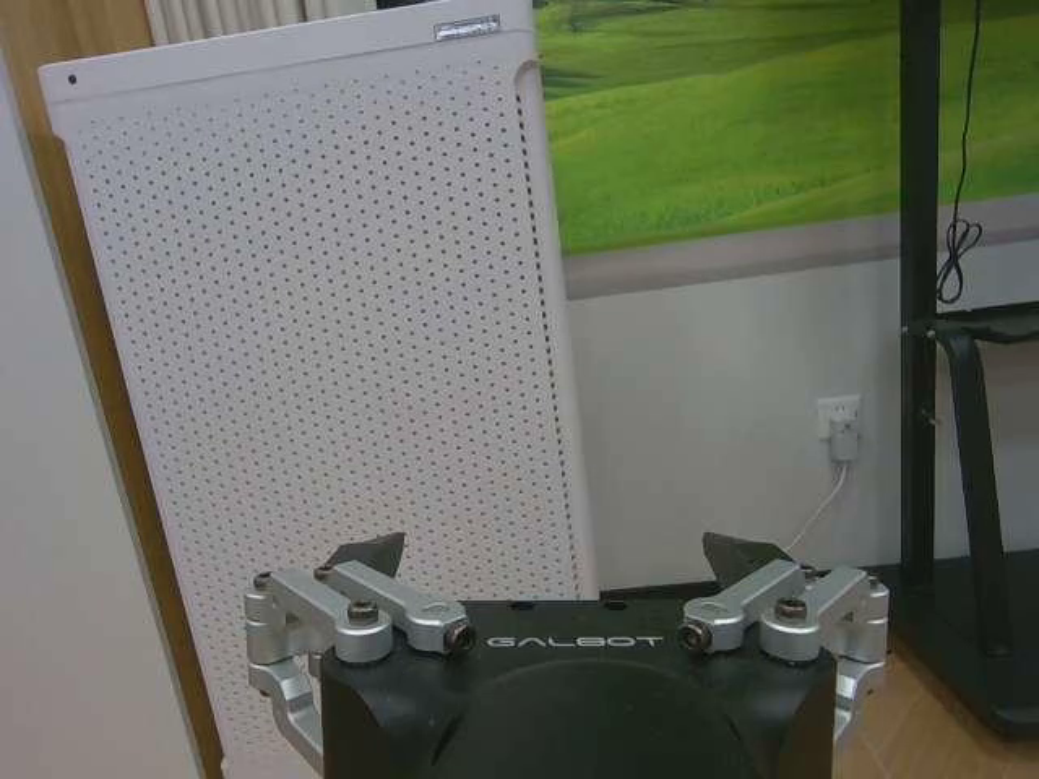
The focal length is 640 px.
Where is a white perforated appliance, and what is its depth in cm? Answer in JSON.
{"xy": [319, 211], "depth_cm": 72.1}
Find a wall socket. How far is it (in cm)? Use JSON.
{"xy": [832, 409], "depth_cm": 125.6}
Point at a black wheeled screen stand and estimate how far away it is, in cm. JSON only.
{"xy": [965, 612], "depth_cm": 109.8}
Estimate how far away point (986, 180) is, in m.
1.157
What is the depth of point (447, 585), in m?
0.815
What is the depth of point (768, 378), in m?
1.259
